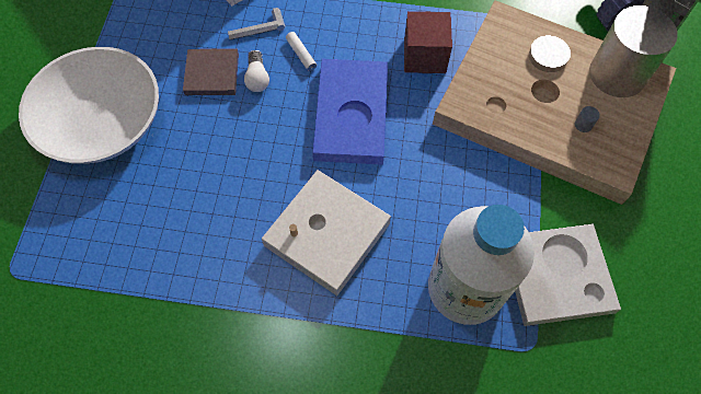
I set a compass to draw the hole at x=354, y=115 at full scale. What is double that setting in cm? 3
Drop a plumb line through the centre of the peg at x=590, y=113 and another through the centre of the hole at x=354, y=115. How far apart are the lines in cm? 20
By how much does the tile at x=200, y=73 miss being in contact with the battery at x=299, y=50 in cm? 5
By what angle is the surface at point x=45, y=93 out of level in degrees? 54
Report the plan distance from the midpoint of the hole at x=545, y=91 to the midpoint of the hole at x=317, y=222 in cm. 24
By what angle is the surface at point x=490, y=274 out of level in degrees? 54
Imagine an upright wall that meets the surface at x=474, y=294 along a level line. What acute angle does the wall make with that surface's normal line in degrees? 89
